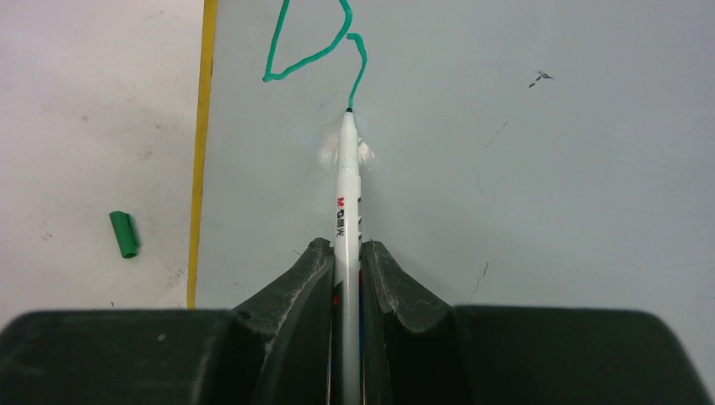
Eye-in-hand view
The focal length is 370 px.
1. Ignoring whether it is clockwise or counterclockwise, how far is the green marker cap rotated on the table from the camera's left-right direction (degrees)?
about 62°
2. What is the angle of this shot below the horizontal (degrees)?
about 66°
